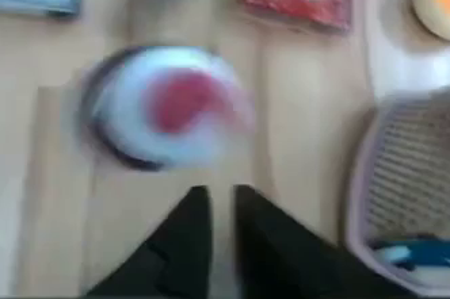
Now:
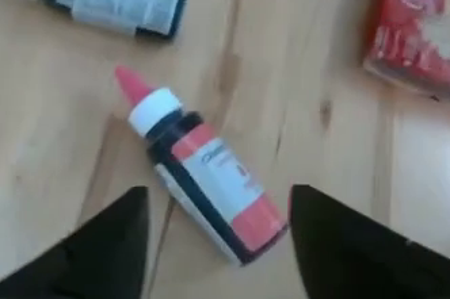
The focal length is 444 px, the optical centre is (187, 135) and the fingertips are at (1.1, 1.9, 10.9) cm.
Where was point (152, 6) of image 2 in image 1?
out of view
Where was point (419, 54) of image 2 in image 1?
out of view
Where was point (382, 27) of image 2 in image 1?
out of view
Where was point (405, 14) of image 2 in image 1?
out of view
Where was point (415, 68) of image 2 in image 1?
[279, 9]
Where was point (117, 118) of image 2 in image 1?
[43, 87]
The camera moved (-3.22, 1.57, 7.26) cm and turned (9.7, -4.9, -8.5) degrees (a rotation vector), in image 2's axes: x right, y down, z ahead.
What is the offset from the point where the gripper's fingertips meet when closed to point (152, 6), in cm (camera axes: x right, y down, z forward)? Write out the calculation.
Match in image 1: out of view, so can't triangulate
Estimated depth: about 24.0 cm
Right of the camera = (x - centre x) * depth / focal length = (152 - 187) * 24.0 / 444 = -1.9 cm
Down from the camera = (y - centre y) * depth / focal length = (6 - 135) * 24.0 / 444 = -7.0 cm
Offset = (right, down, depth) - fingertips = (-1.9, -7.0, 24.0) - (1.1, 1.9, 10.9) = (-3.0, -8.9, 13.1) cm
Between the fingers? no
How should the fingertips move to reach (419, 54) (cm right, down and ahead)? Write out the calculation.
Match in image 1: out of view, so can't triangulate
Estimated depth: about 28.3 cm
Right of the camera: about 15.0 cm
Down from the camera: about -5.2 cm
Offset = (right, down, depth) - fingertips = (15.0, -5.2, 28.3) - (1.1, 1.9, 10.9) = (13.9, -7.1, 17.4) cm
Between the fingers? no
